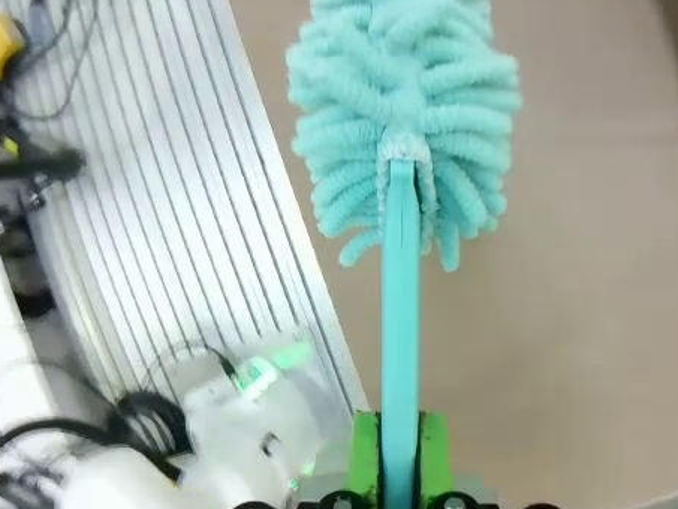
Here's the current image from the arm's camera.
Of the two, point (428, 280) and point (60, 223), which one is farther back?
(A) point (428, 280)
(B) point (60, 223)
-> B
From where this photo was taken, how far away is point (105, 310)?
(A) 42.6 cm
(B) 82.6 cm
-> B
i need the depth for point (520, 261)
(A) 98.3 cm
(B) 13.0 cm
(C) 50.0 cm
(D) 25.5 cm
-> C
